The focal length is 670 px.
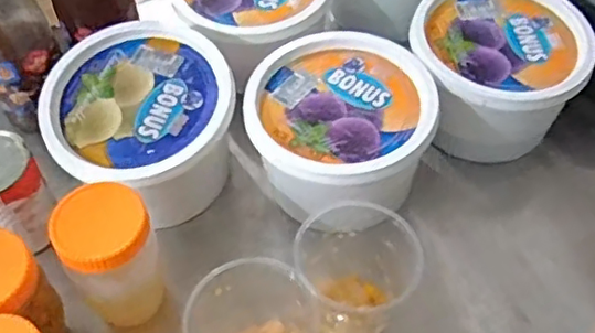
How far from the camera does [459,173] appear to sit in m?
0.70

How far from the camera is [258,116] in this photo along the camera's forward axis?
60.7 cm

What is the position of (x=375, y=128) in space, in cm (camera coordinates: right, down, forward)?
(7.0, -3.4, 59.8)

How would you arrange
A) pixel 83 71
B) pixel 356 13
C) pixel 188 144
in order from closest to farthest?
pixel 188 144, pixel 83 71, pixel 356 13

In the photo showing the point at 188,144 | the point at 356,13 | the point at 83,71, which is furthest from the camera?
the point at 356,13

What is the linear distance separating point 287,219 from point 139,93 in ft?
0.63

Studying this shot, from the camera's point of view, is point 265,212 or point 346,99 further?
point 265,212

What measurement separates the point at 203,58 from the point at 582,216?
41.3cm

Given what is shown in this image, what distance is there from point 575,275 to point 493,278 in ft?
0.28

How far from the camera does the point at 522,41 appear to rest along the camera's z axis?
26.22 inches

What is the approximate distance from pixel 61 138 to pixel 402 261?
31.6 centimetres

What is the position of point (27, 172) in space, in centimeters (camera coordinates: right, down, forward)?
(-24.1, 0.5, 60.0)

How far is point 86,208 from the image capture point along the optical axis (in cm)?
50.2

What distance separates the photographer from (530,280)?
65.2 centimetres

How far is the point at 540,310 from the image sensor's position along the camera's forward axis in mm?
637

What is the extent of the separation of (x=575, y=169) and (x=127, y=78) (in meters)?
0.47

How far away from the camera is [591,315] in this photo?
2.080ft

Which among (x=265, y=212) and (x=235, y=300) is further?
(x=265, y=212)

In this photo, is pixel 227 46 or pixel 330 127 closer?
pixel 330 127

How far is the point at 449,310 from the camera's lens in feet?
1.94

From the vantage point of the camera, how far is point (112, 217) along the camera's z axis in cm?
50.8

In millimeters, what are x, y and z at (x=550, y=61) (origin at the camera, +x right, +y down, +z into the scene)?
(244, -102, 649)

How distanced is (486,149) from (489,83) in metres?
0.08
